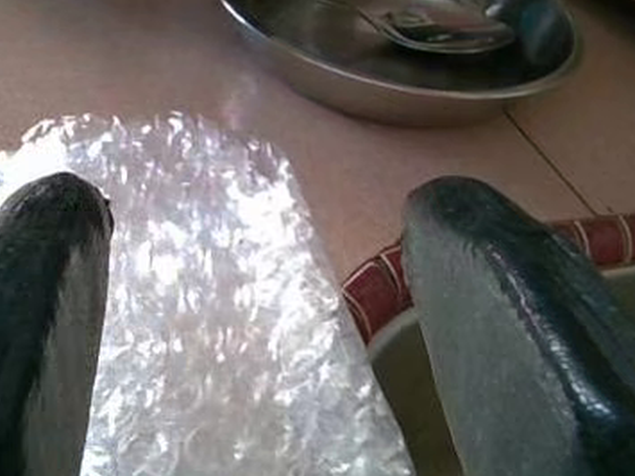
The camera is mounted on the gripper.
[INFO] point (460, 362) depth from viewpoint: 0.089 m
[INFO] distance between point (254, 76) and point (142, 305): 0.175 m
[INFO] closer to camera (point (195, 70) vs point (63, 421)): point (63, 421)
[INFO] estimated depth of point (169, 362): 0.149 m
[INFO] point (523, 263) range from camera: 0.076 m
[INFO] farther item, point (254, 76) vs point (142, 305): point (254, 76)
[INFO] range point (63, 421) to point (195, 70): 0.253 m
[INFO] point (523, 263) distance from point (460, 362): 0.018 m
